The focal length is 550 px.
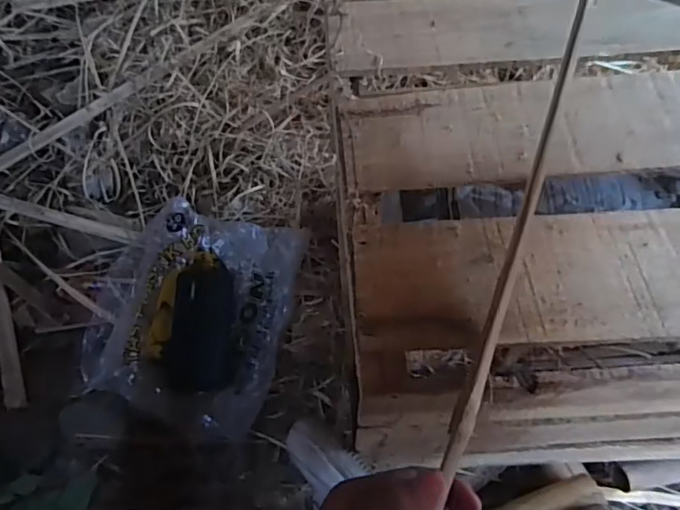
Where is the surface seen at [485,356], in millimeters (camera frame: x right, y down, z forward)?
(81, 56, 316)

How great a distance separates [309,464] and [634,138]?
14.93 inches

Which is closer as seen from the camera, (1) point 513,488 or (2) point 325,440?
(2) point 325,440

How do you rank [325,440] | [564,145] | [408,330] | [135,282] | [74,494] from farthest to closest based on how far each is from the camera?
1. [135,282]
2. [74,494]
3. [325,440]
4. [564,145]
5. [408,330]

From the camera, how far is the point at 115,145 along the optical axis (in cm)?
86.7

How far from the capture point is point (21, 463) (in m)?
0.662

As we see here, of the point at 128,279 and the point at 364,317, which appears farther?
the point at 128,279

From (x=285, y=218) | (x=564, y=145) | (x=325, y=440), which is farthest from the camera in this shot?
(x=285, y=218)

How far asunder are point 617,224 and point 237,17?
0.736 m

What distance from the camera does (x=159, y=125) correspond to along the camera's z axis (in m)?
0.867

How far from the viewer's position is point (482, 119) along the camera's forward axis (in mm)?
432

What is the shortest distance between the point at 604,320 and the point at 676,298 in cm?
4.9

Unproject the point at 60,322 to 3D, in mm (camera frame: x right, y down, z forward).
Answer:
(-393, 95, 756)

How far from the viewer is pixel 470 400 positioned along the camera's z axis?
1.014ft

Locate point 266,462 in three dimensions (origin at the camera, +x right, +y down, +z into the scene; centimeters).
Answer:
(-9.3, 26.0, 69.4)

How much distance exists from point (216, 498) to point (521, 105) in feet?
1.704

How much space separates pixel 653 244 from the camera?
377 millimetres

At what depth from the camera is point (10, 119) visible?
33.90 inches

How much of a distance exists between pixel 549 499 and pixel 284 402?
1.063 feet

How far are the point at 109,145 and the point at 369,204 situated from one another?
0.625m

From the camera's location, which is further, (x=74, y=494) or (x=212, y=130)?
(x=212, y=130)

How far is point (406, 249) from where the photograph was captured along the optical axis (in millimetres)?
377

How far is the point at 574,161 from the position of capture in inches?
16.05
